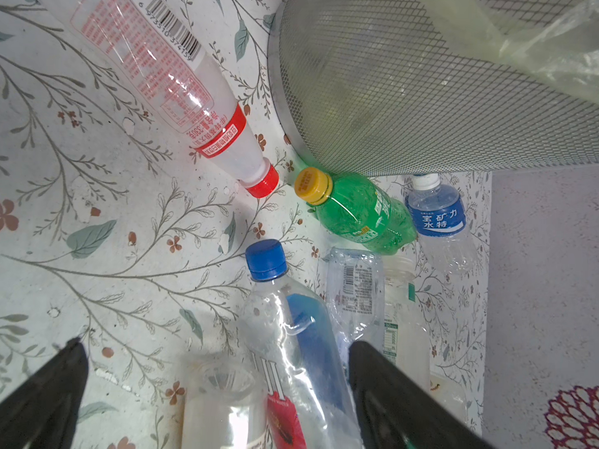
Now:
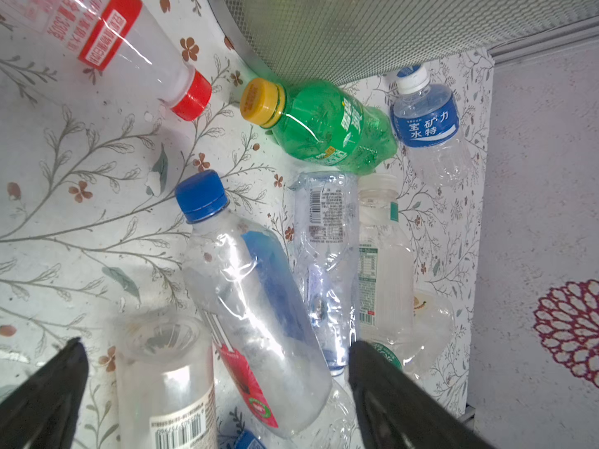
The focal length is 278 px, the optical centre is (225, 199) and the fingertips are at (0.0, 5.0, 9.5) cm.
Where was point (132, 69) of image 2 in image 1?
[232, 160]
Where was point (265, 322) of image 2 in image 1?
[311, 377]
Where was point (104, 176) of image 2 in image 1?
[191, 233]
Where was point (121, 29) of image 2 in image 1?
[234, 135]
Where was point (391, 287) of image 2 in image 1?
[409, 363]
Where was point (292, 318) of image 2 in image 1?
[333, 377]
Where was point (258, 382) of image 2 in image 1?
[302, 432]
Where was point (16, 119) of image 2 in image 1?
[142, 185]
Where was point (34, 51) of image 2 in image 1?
[161, 138]
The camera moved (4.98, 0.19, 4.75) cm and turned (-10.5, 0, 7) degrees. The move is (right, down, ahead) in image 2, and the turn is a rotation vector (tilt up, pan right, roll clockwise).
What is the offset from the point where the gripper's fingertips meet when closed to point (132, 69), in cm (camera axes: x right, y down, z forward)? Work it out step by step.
In image 1: (232, 160)
Lens distortion: small
Without the rotation = (232, 160) rotated by (10.5, 0, -7) degrees = (224, 106)
Parallax in x = 224 - 132 = 92 px
Pixels from centre = 224 - 225 = -1 px
Depth = (focal length * move right - pixels from centre * move ahead) / parallax = (278 * 4.98 - (-1) * 4.75) / 92 = (1384.44 - (-4.75)) / 92 = 1389.19 / 92 = 15.1 cm
Right of the camera: about -5.0 cm
Down from the camera: about -6.6 cm
Offset = (right, down, depth) - fingertips = (-5.0, -6.6, 15.1) - (0.0, 5.0, 9.5) = (-5.0, -11.6, 5.6) cm
If I closed now, would that point be between the fingertips? no
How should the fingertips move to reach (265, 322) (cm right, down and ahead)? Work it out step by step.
In image 1: (311, 377)
Lens distortion: small
Without the rotation = (311, 377) rotated by (10.5, 0, -7) degrees = (320, 302)
Parallax in x = 320 - 265 = 55 px
Pixels from centre = 320 - 225 = 95 px
Depth = (focal length * move right - pixels from centre * move ahead) / parallax = (278 * 4.98 - 95 * 4.75) / 55 = (1384.44 - 451.25) / 55 = 933.19 / 55 = 17.0 cm
Right of the camera: about 2.4 cm
Down from the camera: about 7.0 cm
Offset = (right, down, depth) - fingertips = (2.4, 7.0, 17.0) - (0.0, 5.0, 9.5) = (2.4, 2.0, 7.5) cm
If I closed now, would that point be between the fingertips? no
